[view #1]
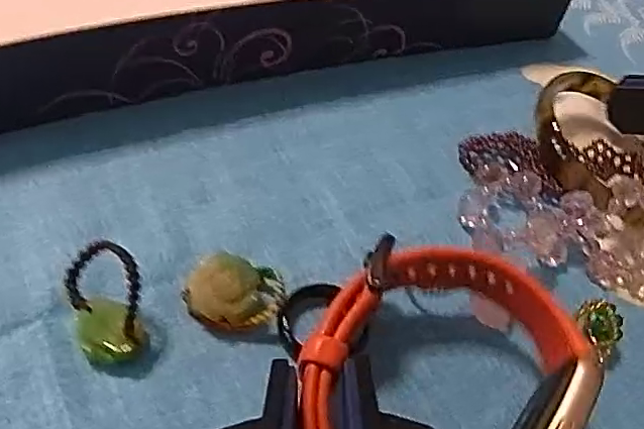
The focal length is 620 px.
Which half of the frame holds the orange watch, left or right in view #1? Right
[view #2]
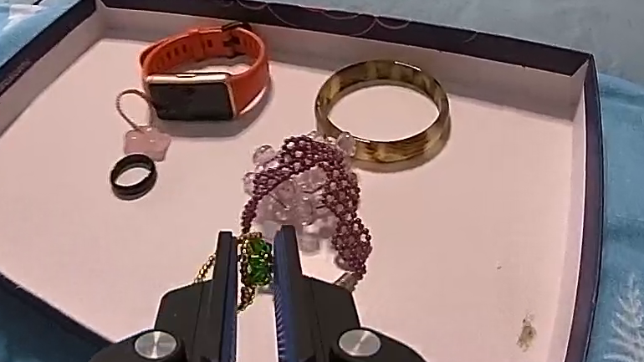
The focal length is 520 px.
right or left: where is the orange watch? Left
